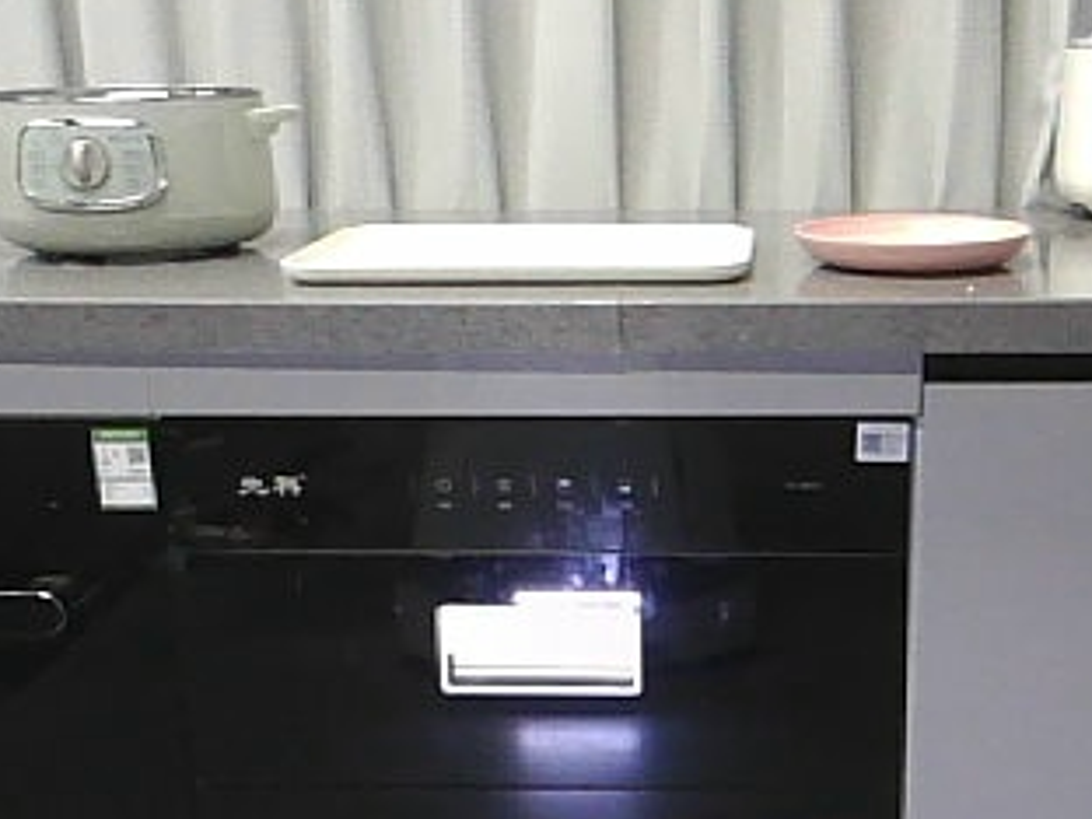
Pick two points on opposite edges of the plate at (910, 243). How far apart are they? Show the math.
True span ≈ 17.5 cm
Edges: (803, 243), (1023, 243)
Span in pixels = 1023 − 803 = 220 px
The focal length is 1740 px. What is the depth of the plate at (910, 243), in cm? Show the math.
Distance from the camera = focal length × true span / span in pixels = 1740 × 17.5 / 220 = 138.4 cm
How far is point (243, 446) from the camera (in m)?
1.342
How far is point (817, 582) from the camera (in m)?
1.362
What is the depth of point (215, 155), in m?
1.479
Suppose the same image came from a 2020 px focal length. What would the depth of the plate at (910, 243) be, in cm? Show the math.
Distance from the camera = focal length × true span / span in pixels = 2020 × 17.5 / 220 = 160.7 cm
